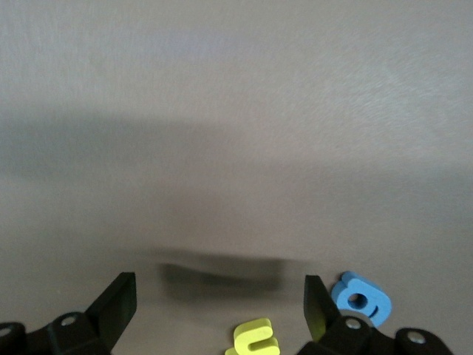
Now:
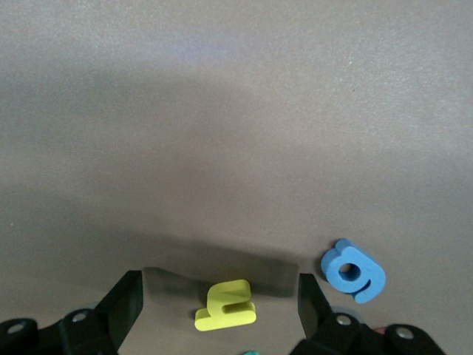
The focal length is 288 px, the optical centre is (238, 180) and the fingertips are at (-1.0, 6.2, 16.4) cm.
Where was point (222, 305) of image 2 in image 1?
[247, 344]
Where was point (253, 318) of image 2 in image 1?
[277, 352]
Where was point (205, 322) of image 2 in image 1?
out of view
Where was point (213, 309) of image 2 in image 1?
[241, 348]
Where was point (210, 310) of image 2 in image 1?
[237, 349]
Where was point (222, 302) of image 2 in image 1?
[248, 342]
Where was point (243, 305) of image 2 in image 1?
[267, 341]
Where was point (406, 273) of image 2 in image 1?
[410, 296]
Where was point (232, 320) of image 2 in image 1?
out of view
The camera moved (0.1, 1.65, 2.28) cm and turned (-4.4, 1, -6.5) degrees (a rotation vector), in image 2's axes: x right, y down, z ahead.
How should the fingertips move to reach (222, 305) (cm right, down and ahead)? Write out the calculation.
Same point in image 1: (247, 344)
Lens distortion: small, but the shift is too small to rely on once the turn is undone
Depth by eye ~ 15.0 cm
Right of the camera = (x - centre x) * depth / focal length = (222 - 238) * 15.0 / 288 = -0.8 cm
Down from the camera = (y - centre y) * depth / focal length = (305 - 180) * 15.0 / 288 = 6.5 cm
From the fingertips = (right, down, depth) - fingertips = (-0.8, 6.5, 15.0) - (-1.0, 6.2, 16.4) = (0.2, 0.3, -1.4) cm
Between the fingers? yes
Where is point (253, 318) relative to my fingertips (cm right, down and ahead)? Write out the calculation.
Same point in image 1: (277, 352)
Lens distortion: small
Corrected for the turn = (277, 352) rotated by (4.4, -1, 6.5) degrees = (253, 326)
Disparity in y = 326 - 318 = 8 px, too small to triangulate
Depth by eye ~ 15.2 cm
Right of the camera = (x - centre x) * depth / focal length = (253 - 238) * 15.2 / 288 = 0.8 cm
Down from the camera = (y - centre y) * depth / focal length = (318 - 180) * 15.2 / 288 = 7.3 cm
From the fingertips = (right, down, depth) - fingertips = (0.8, 7.3, 15.2) - (-1.0, 6.2, 16.4) = (1.8, 1.1, -1.2) cm
Between the fingers? maybe
